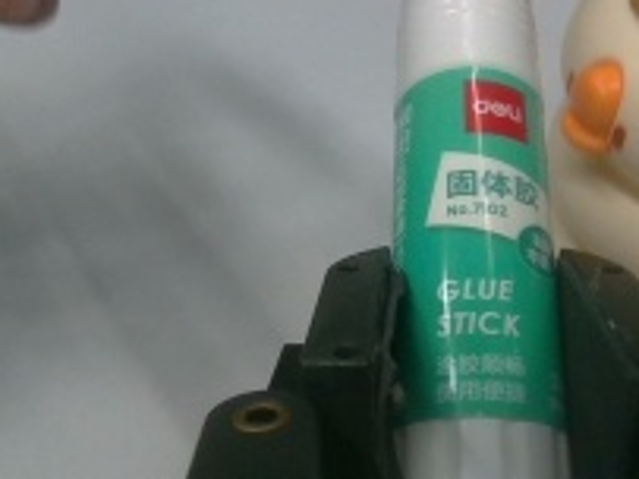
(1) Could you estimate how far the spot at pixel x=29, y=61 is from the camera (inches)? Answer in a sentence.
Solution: In camera coordinates, the spot at pixel x=29, y=61 has a depth of 14.3 in.
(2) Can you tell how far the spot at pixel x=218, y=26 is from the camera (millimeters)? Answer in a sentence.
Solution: From where the picture was taken, the spot at pixel x=218, y=26 is about 369 mm away.
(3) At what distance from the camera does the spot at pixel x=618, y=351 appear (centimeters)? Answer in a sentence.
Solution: From the viewpoint of this photo, the spot at pixel x=618, y=351 is 6.2 cm away.
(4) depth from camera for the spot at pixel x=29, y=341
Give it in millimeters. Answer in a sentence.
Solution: The estimated depth of the spot at pixel x=29, y=341 from the camera is 242 mm.
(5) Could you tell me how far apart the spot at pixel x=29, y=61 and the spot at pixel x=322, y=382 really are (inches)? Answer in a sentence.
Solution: The actual distance between the spot at pixel x=29, y=61 and the spot at pixel x=322, y=382 is close to 13.6 in.
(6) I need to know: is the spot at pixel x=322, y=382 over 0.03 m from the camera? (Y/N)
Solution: Y
